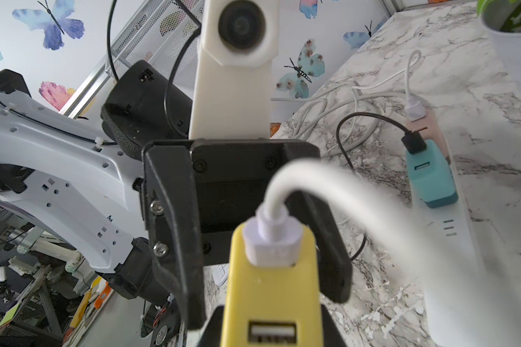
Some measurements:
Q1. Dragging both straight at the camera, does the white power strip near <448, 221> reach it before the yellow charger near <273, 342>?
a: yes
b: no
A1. b

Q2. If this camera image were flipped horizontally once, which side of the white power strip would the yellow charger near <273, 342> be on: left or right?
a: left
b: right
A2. b

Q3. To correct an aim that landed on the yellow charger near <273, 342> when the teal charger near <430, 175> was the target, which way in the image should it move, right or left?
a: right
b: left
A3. a

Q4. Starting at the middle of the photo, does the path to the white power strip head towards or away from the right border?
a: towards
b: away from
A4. a

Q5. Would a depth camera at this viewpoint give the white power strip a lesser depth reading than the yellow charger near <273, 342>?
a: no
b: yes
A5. a

